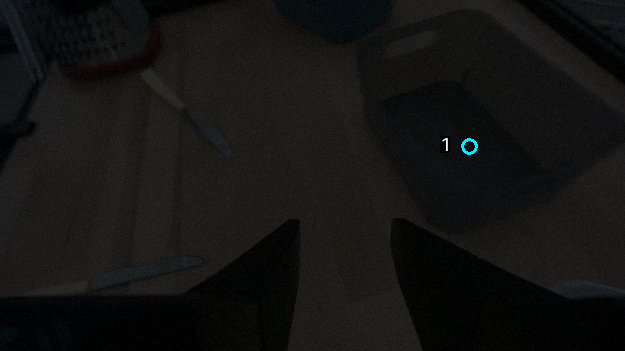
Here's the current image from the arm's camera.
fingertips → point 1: 0.258 m
